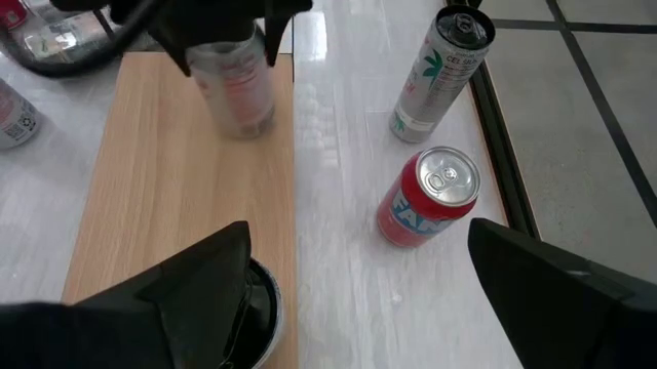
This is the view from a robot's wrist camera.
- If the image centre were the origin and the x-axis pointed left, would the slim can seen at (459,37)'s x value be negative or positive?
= negative
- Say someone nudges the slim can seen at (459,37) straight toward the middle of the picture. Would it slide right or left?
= left
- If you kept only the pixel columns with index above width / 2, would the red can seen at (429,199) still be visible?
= yes
